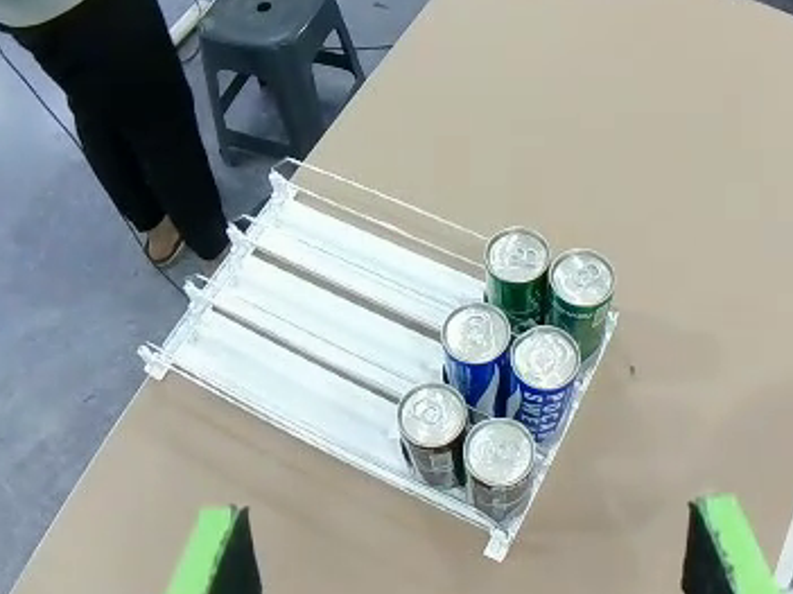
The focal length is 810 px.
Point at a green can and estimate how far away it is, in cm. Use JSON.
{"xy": [584, 278], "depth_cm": 62.4}
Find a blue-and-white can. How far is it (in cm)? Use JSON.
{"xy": [477, 330], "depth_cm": 60.3}
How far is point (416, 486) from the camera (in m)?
0.675
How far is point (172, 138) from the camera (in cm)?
140.5
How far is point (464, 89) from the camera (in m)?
0.923
